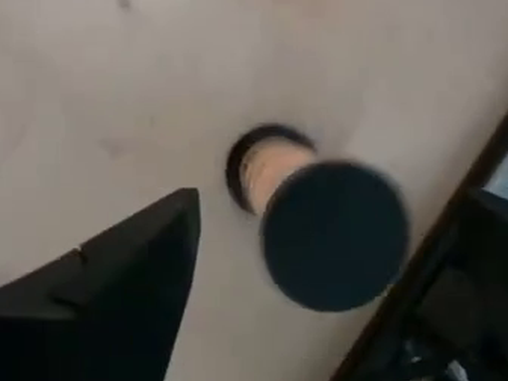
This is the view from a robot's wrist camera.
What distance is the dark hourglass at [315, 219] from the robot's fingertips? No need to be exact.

3 centimeters.

